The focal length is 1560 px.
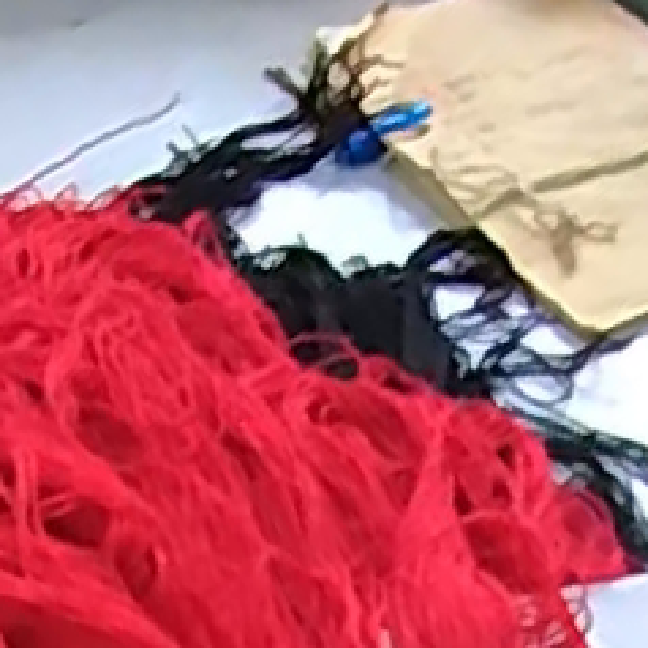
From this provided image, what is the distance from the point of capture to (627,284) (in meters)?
0.61

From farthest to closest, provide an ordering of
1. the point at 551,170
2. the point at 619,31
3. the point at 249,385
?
1. the point at 619,31
2. the point at 551,170
3. the point at 249,385

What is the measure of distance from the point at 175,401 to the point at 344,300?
11.7cm

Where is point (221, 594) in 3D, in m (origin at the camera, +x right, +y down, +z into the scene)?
(-0.027, 0.072, 0.421)

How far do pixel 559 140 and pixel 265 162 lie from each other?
0.12 m

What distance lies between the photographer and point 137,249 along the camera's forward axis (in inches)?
21.89

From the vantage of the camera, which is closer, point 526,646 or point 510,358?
point 526,646

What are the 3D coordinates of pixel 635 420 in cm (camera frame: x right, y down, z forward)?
(11.0, 3.4, 56.6)

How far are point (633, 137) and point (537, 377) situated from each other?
14.1cm

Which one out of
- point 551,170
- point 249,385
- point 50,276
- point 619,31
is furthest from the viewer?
point 619,31

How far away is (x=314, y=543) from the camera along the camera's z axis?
457mm

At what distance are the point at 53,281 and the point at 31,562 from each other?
0.611 feet

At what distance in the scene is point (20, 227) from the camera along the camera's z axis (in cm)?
60.5

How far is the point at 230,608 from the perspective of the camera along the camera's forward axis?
420mm

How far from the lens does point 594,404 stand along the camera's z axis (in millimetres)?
569

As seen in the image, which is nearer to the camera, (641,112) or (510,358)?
(510,358)

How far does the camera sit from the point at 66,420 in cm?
46.0

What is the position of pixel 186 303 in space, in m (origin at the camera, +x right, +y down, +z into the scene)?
(-0.047, -0.007, 0.534)

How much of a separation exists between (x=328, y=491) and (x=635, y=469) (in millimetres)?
124

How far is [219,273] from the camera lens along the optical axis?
561mm

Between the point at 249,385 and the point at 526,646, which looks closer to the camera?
the point at 526,646

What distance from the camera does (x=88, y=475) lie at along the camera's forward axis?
43.1cm

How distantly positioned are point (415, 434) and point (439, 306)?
10.2 centimetres
